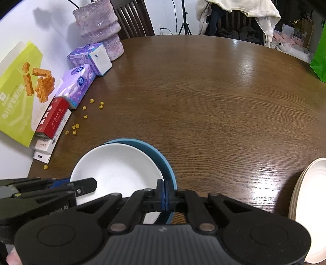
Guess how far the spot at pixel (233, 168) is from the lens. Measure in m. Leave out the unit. 0.237
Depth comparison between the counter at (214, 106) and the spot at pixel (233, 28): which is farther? spot at pixel (233, 28)
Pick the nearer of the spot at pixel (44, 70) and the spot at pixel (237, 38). spot at pixel (44, 70)
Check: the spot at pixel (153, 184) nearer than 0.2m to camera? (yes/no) yes
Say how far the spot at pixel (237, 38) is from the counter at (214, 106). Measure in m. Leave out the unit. 1.015
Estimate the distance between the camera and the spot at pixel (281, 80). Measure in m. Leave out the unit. 0.316
